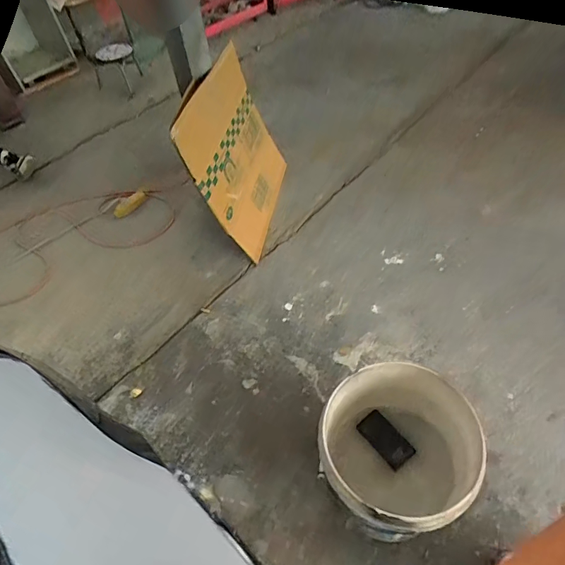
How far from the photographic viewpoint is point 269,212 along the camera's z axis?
1661mm

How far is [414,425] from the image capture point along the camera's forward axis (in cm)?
100.3

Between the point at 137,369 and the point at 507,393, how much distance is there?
109.0 cm

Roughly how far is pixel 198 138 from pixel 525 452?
4.105 feet

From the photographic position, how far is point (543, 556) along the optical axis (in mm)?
265

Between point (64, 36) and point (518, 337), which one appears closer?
point (518, 337)

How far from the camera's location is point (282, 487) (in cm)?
109.0

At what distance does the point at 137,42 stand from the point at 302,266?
1694 mm

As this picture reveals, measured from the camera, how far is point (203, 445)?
113.6 cm

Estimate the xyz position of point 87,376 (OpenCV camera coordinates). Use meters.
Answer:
(-0.601, 0.290, 1.306)

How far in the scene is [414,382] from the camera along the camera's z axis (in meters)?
0.91

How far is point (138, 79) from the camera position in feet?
7.52

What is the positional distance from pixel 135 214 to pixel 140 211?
24 millimetres

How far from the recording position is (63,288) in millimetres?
1648

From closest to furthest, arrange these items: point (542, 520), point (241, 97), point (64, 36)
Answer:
point (542, 520) < point (241, 97) < point (64, 36)

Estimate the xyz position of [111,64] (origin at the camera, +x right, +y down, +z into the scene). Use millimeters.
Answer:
(-860, -1095, 2133)

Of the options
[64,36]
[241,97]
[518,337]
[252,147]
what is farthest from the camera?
[64,36]

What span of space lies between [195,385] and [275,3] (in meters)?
2.05

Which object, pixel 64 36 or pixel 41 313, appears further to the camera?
pixel 64 36

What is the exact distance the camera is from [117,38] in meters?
2.30

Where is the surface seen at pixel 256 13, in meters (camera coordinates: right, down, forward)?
(-0.137, -1.424, 2.250)

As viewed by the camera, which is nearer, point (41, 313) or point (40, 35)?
point (41, 313)

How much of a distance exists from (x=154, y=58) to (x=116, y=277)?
1.31 m
